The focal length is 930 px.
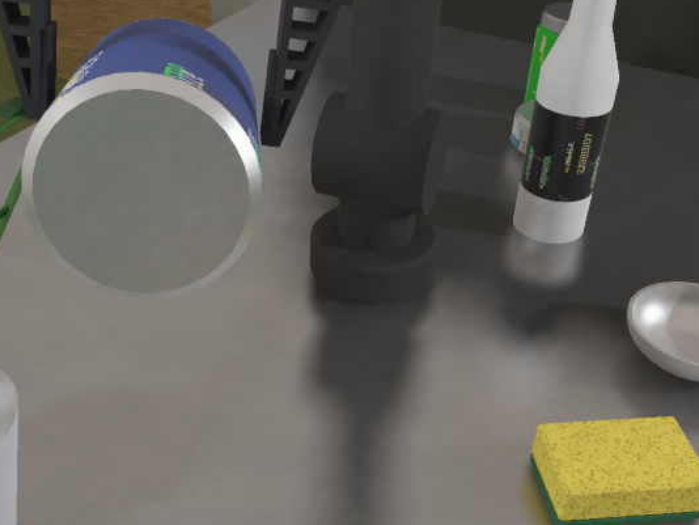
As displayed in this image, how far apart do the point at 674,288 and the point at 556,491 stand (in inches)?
9.13

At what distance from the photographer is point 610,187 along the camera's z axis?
0.87 meters

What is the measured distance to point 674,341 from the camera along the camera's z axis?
67.3 centimetres

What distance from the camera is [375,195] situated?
0.66 metres

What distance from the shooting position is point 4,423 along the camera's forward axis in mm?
446

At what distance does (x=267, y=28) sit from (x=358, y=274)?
0.58 metres

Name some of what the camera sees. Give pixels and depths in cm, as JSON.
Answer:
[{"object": "sponge", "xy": [618, 471], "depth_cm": 52.5}, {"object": "can", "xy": [148, 162], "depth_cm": 28.1}, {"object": "bottle", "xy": [572, 108], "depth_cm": 71.6}]

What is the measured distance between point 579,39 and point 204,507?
43.3cm

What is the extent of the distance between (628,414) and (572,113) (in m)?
0.24

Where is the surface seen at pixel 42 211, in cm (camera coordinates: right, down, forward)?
(-9.4, -1.6, 28.3)

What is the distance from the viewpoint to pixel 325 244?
0.70 metres

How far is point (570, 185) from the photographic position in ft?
2.47

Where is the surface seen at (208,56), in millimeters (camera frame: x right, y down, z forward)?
(-49, -72, 327)

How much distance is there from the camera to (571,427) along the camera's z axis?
0.55 meters

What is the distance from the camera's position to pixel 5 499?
1.522 feet
